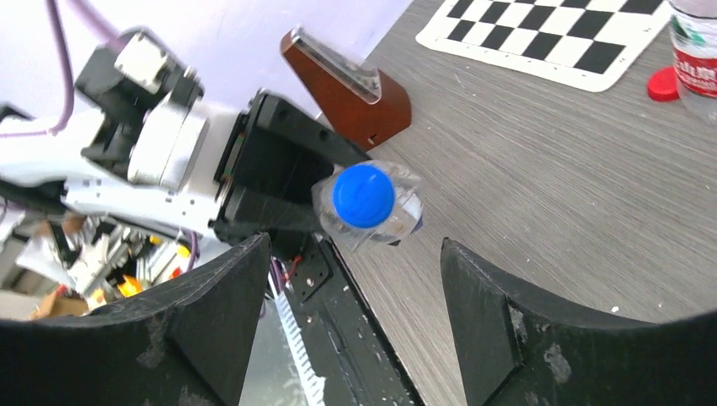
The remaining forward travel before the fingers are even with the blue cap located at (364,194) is 1.0 inches.
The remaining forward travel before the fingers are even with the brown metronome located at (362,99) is 13.8 inches.
